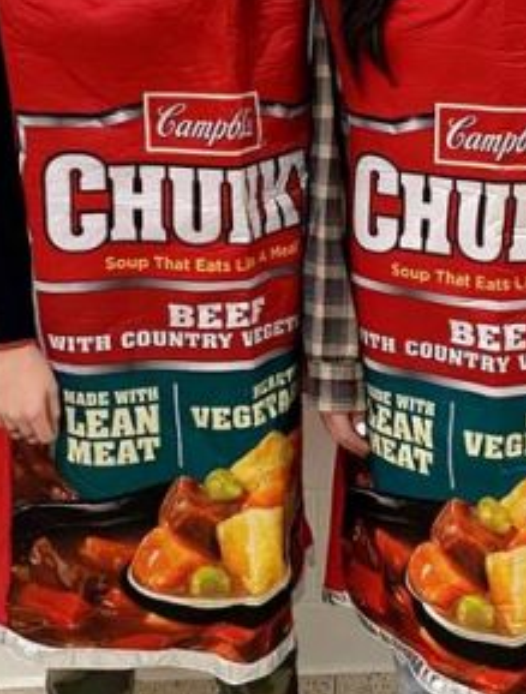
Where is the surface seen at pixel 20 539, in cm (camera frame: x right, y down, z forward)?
(-28, 22, 173)

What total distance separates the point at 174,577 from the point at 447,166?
0.57 metres

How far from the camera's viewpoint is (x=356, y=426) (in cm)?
171

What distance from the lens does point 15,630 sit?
69.2 inches

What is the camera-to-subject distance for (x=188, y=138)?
5.07 ft

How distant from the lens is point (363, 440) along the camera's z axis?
171cm

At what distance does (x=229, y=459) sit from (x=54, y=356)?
0.76 feet

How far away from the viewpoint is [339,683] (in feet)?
7.13

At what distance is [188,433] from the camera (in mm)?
1664

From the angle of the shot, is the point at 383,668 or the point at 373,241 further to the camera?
the point at 383,668

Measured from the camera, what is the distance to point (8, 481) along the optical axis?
5.64 feet

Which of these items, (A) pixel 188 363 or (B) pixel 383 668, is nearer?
(A) pixel 188 363

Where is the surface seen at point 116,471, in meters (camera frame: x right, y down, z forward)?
(-0.17, 0.14, 1.68)

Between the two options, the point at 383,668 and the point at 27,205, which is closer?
the point at 27,205

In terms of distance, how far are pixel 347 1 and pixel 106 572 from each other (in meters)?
0.71

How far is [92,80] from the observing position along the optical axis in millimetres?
1529

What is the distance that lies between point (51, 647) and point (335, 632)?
550 mm

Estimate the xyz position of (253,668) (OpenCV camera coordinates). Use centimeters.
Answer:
(-1, 38, 173)

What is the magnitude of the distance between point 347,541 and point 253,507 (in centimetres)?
17

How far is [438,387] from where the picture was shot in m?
1.62

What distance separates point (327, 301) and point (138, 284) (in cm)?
22
